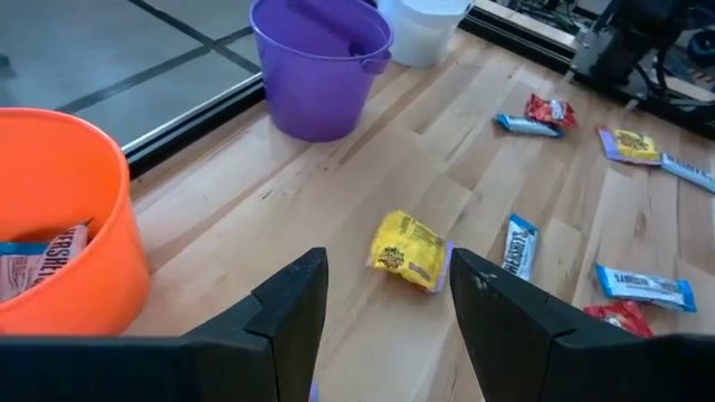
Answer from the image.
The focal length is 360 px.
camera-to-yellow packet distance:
12.7 inches
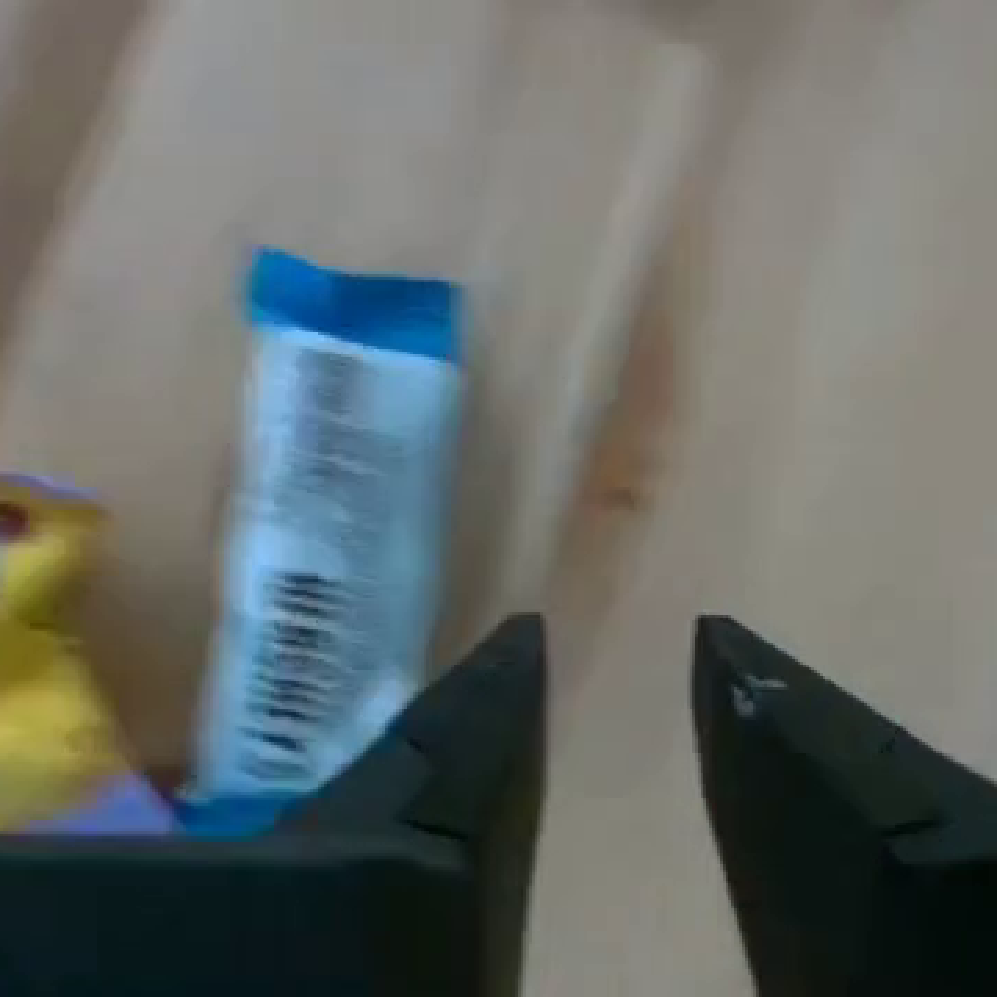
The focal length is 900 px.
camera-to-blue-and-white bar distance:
5.2 inches
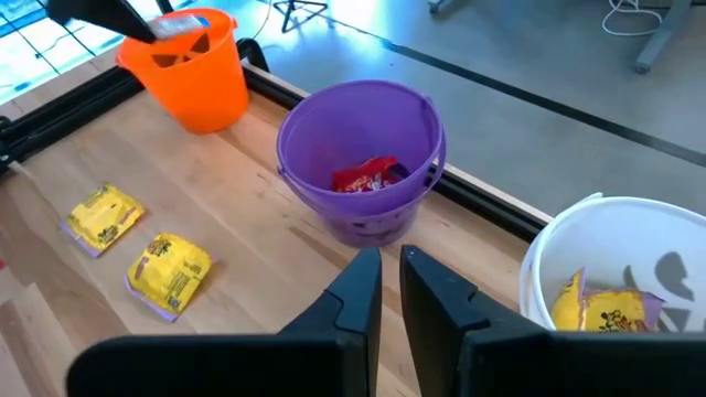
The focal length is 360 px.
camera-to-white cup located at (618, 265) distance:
11.6 inches
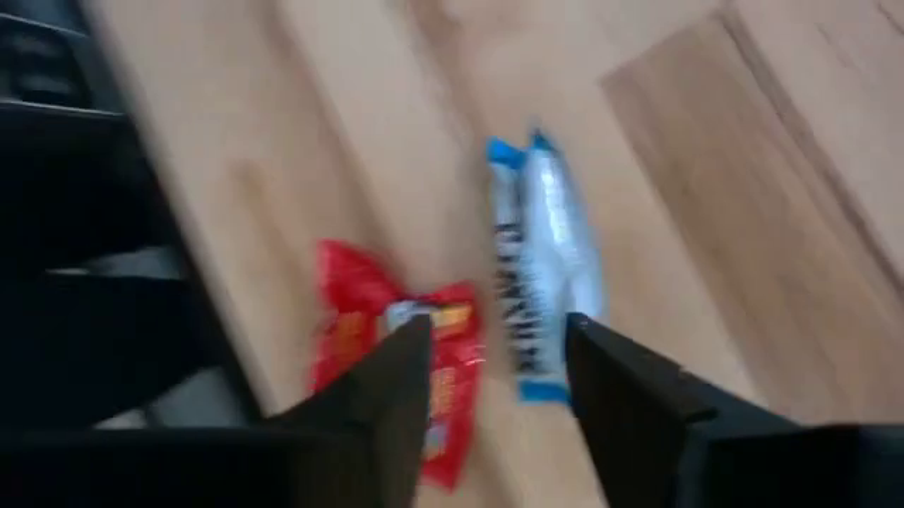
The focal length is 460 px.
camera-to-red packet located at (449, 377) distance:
6.3 inches
